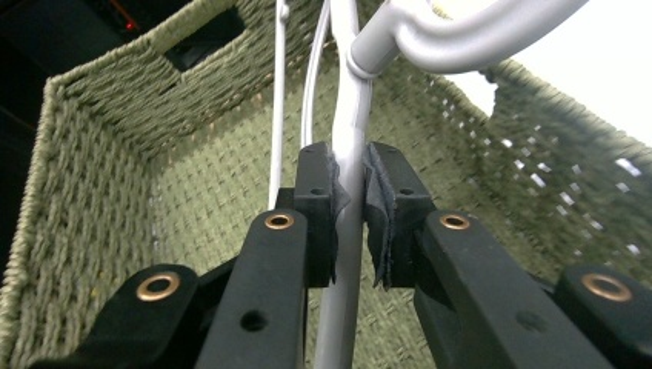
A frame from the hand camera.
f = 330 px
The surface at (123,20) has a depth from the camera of 1.422 meters.
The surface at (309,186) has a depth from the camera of 0.087 meters.
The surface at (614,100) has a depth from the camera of 0.232 meters.
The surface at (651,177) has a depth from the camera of 0.103 meters.
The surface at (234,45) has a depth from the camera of 0.315 meters.
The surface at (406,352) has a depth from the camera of 0.193 meters.
